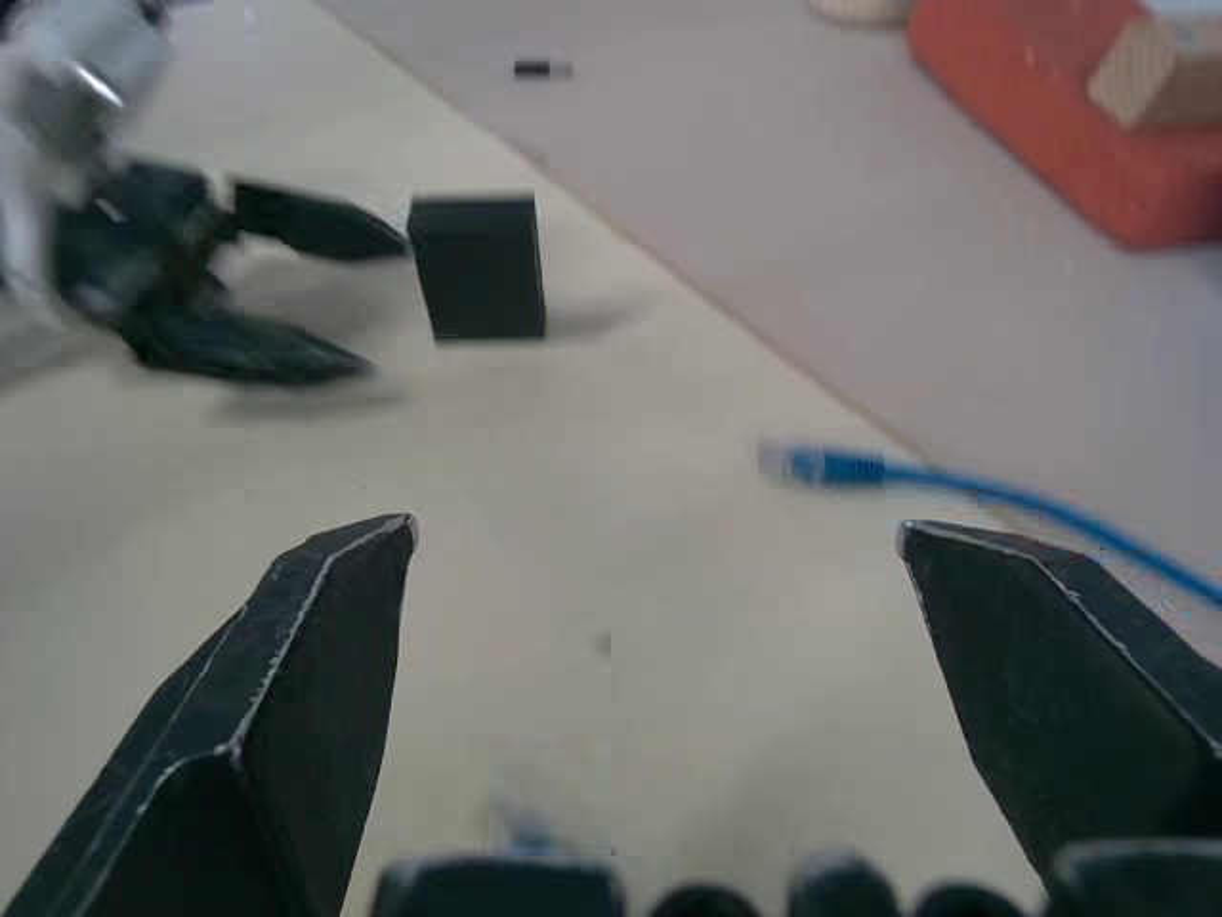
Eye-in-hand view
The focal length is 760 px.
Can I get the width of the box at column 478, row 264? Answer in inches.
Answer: 1.7 inches.
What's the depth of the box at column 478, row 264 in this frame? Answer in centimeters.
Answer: 26.3 centimeters.
